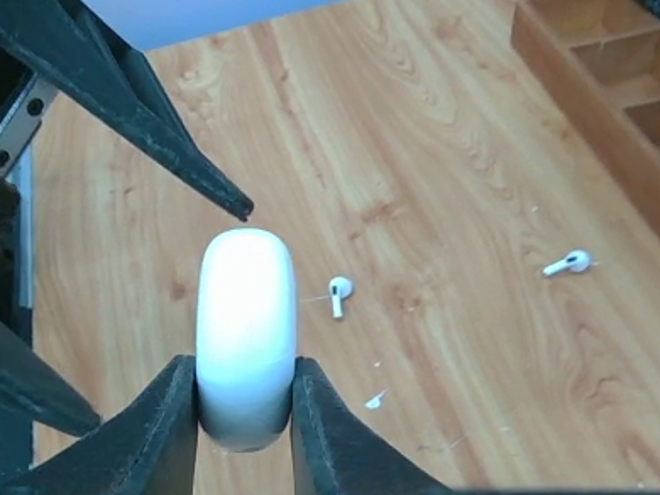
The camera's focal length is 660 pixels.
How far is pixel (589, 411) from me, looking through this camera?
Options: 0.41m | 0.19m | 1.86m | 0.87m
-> 0.41m
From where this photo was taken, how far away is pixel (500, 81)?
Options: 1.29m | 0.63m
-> 0.63m
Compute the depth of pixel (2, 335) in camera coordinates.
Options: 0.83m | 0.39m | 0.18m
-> 0.18m
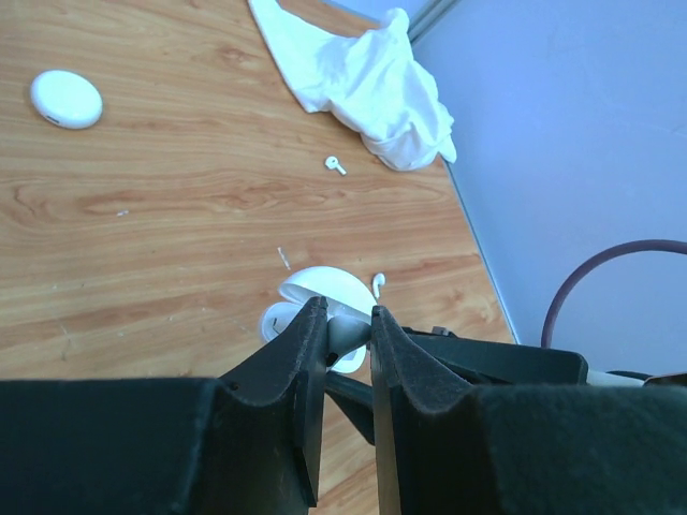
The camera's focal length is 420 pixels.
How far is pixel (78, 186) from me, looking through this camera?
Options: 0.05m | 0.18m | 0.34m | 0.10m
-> 0.34m
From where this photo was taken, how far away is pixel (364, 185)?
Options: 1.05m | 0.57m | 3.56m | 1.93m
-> 0.57m
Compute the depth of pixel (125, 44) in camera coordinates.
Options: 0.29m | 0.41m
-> 0.41m
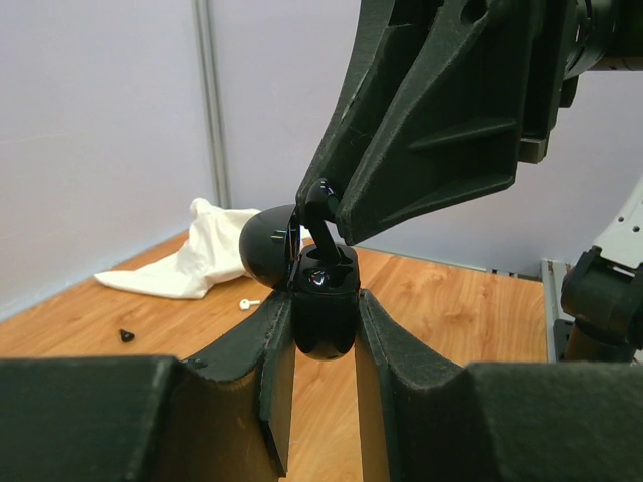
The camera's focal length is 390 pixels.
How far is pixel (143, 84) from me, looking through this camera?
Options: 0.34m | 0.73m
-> 0.73m
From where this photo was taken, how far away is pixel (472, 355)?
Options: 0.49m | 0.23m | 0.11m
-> 0.49m
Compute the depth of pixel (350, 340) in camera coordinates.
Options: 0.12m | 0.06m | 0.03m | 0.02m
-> 0.12m
